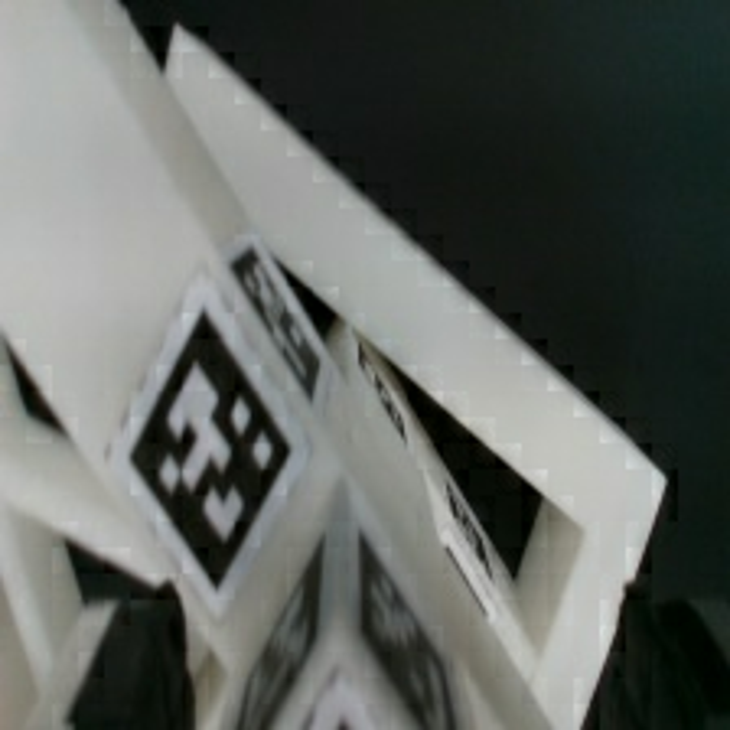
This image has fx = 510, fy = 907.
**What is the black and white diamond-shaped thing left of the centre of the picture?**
A printed marker tag

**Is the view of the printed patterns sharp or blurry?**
The printed patterns look somewhat blurry.

**How far is pixel column 249, row 171 located from the large tag @ column 203, row 435 (m)?**
They're about 0.072 m apart.

**Which one's further back, the large tag @ column 203, row 435 or pixel column 607, row 545?**
Probably pixel column 607, row 545.

**pixel column 640, row 73 or pixel column 50, row 206 nearer to camera**
Pixel column 50, row 206 is nearer.

**Depth reading at pixel column 249, row 171 (m)?**
Approximately 0.149 m.

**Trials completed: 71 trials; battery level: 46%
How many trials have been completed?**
71 trials have been completed.

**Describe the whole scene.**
Pale, flat-sided pieces form an angled structure with gaps between them, set against a very dark background. Several black and white square-patterned tags are stuck to the surfaces. Dark shapes, probably the gripper's fingers, show at the lower left and lower right edges.

